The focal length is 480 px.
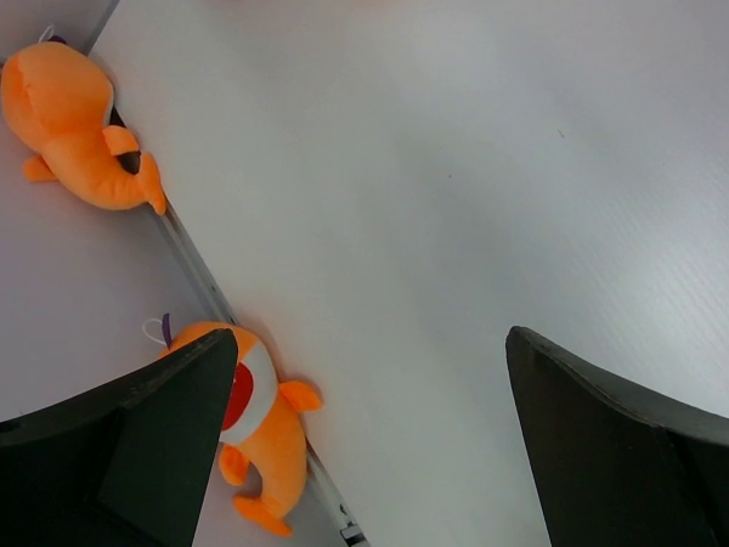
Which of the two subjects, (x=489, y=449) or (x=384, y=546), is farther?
(x=384, y=546)

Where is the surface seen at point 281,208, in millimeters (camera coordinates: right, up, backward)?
(-80, 62, -456)

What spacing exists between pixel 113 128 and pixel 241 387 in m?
0.329

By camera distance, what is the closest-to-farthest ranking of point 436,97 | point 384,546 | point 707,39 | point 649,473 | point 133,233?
point 649,473, point 707,39, point 436,97, point 384,546, point 133,233

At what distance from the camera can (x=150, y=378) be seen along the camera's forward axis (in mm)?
99

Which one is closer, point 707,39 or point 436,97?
point 707,39

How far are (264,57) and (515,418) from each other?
38.8 centimetres

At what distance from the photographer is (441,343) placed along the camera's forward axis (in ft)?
1.292

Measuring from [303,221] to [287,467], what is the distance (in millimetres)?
235

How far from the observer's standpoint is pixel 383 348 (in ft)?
1.381

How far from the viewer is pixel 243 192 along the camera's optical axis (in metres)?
0.475

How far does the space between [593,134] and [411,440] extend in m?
0.286

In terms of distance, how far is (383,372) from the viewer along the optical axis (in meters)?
0.424

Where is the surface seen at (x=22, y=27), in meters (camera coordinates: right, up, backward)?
(-0.375, 0.270, -0.519)

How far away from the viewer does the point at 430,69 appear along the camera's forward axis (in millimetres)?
371

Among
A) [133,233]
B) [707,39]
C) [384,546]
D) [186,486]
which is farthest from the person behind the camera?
[133,233]

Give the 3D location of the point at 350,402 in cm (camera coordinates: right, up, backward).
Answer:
(-1.3, -12.1, -44.4)

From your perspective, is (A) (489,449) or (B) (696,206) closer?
(B) (696,206)

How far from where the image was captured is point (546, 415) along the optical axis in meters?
0.113

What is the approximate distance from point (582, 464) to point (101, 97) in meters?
0.596

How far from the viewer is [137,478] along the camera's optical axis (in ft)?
0.289

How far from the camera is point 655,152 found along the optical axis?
307mm

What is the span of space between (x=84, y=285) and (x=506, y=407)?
429mm
